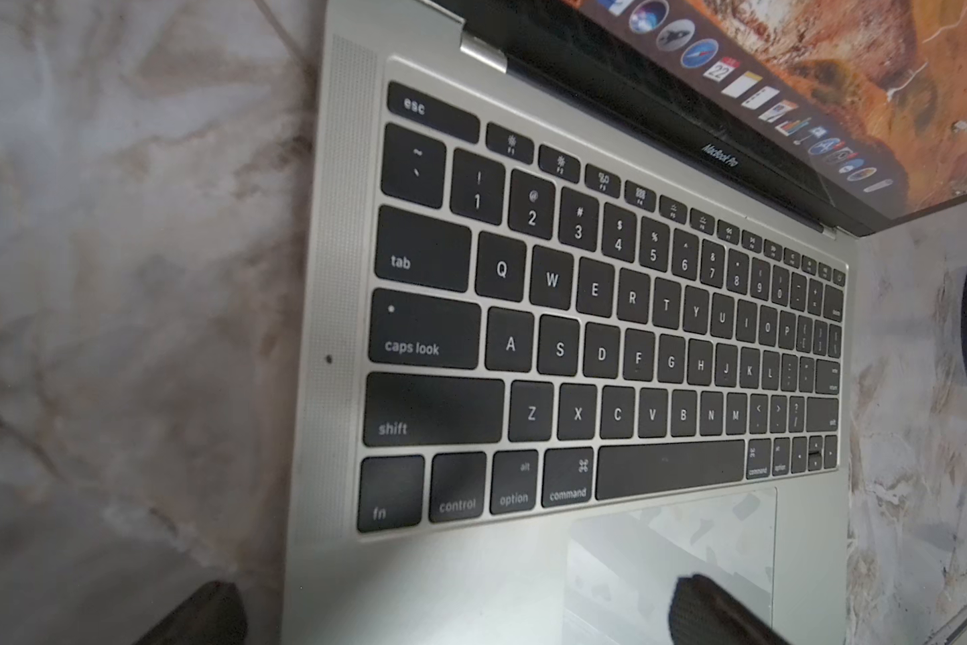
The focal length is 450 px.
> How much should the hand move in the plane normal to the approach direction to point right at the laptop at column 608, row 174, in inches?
1.9 inches to the right, 2.7 inches up
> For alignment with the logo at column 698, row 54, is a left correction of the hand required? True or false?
false
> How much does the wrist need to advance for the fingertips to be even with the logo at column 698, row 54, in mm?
94 millimeters
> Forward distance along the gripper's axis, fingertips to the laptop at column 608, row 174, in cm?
8.8 centimeters
